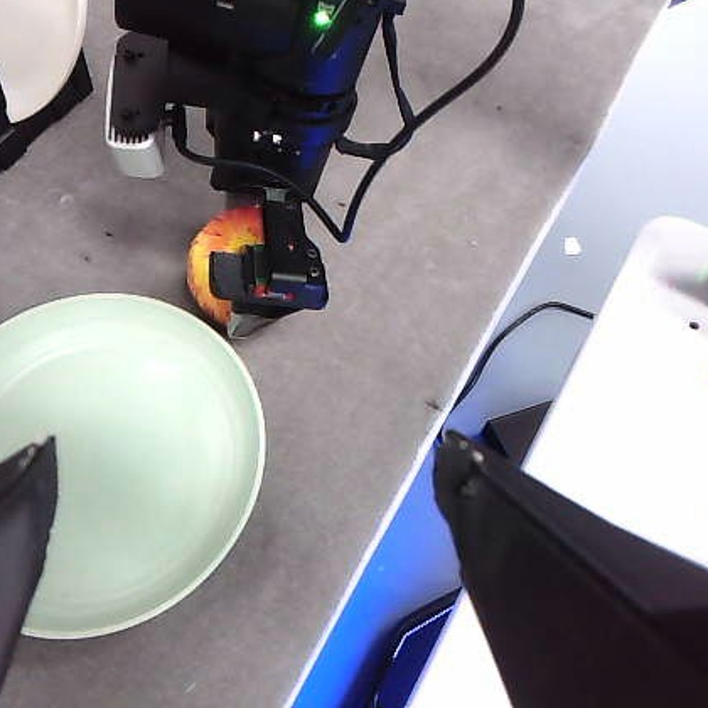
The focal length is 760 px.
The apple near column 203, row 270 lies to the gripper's left.
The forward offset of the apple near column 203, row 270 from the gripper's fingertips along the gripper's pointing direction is 31.6 centimeters.
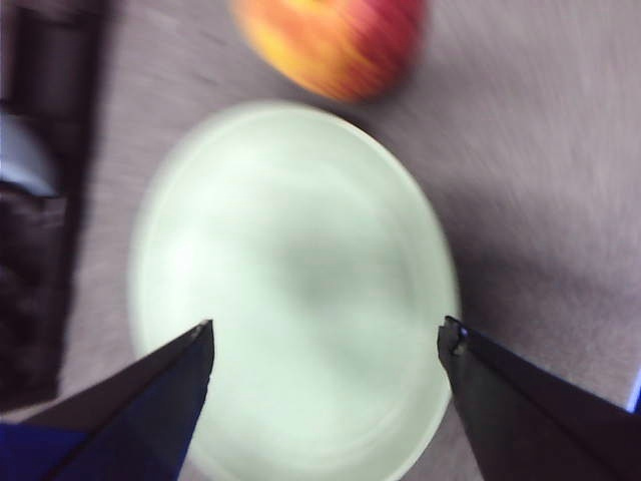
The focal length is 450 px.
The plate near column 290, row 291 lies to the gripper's left.
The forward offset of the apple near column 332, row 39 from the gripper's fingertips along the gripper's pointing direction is 6.8 centimeters.
